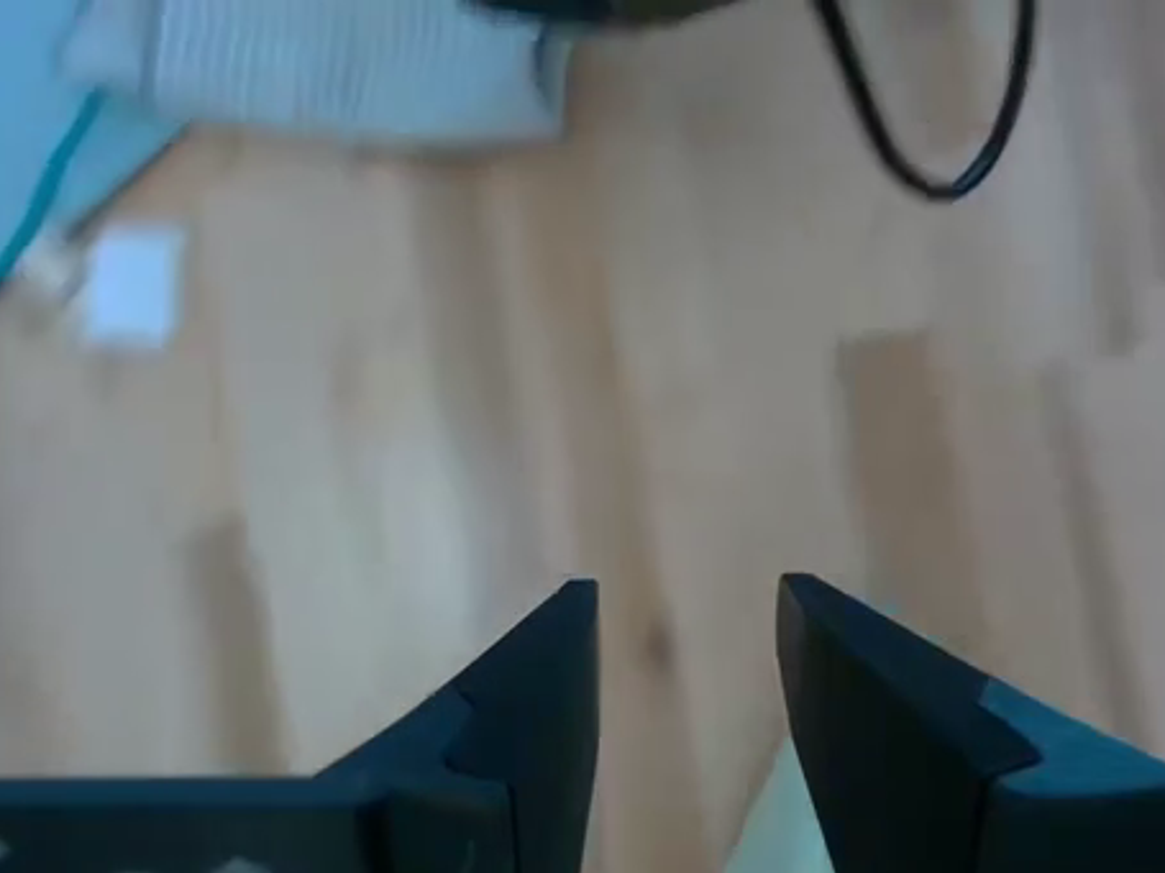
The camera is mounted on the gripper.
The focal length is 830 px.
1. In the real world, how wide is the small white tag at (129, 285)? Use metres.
0.04 m.
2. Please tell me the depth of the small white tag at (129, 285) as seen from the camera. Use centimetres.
36 cm.
